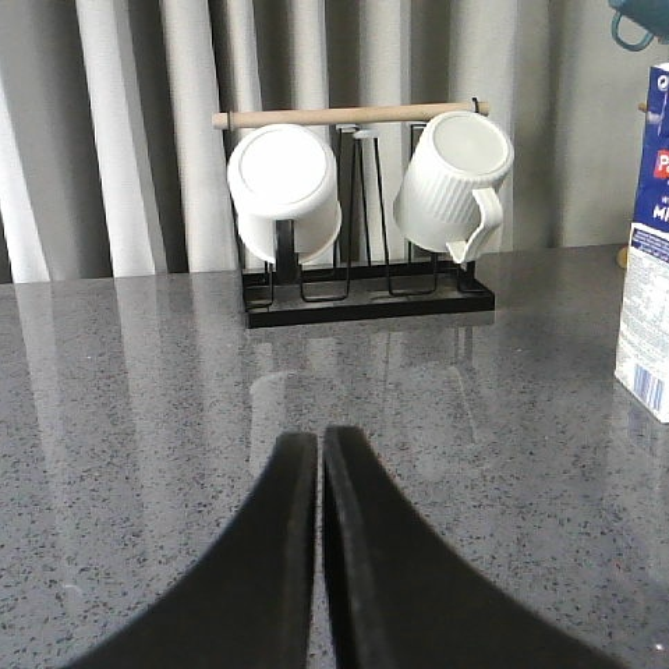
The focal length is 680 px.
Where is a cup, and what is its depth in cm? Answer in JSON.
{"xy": [449, 209], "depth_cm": 55.6}
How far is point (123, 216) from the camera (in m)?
0.738
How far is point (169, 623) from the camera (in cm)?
6.4
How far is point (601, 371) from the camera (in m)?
0.483
